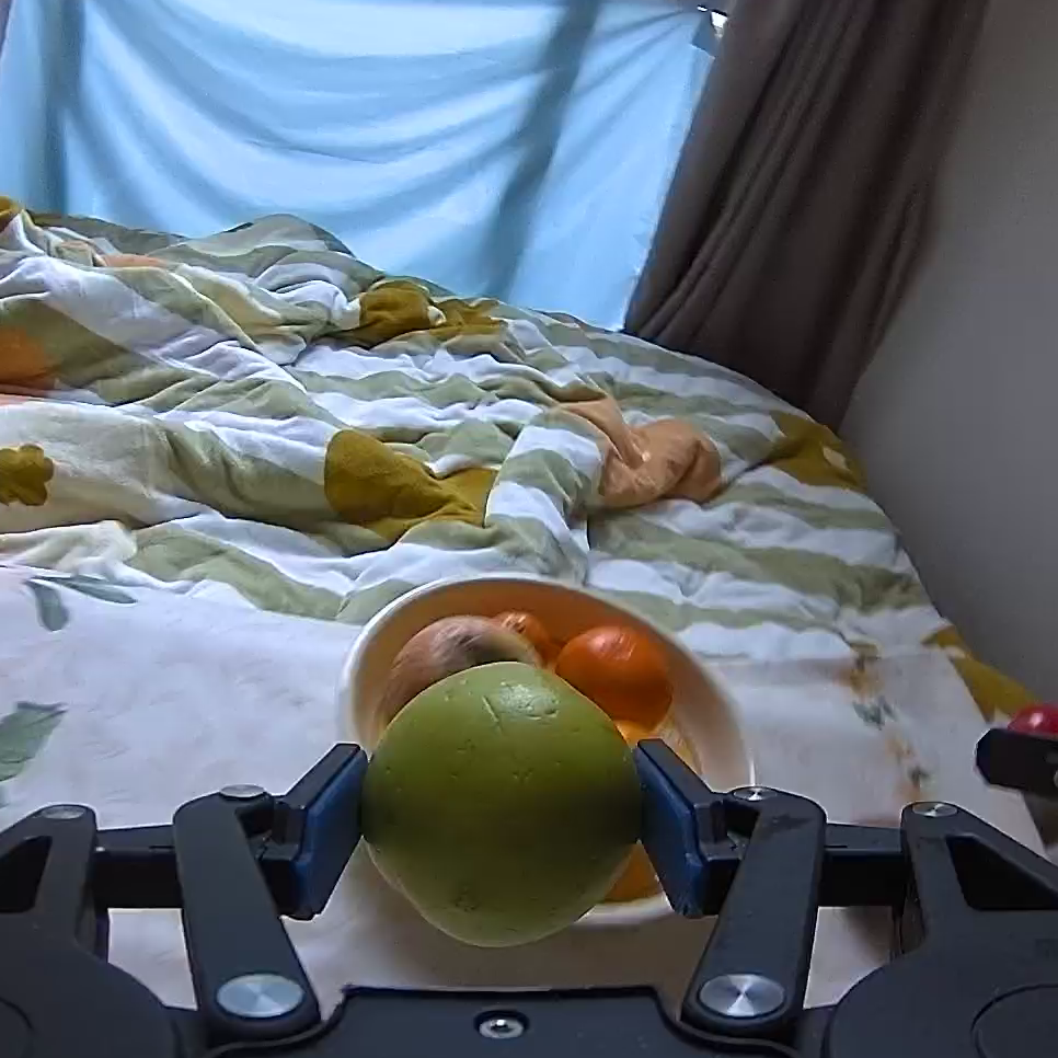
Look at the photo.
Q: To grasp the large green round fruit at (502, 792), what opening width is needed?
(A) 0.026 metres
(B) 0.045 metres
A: (B)
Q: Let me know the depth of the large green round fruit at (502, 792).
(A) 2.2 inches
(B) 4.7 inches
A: (B)
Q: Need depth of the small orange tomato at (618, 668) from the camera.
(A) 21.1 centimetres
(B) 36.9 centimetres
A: (B)
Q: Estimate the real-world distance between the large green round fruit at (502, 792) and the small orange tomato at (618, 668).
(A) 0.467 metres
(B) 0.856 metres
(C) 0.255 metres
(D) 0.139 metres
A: (C)
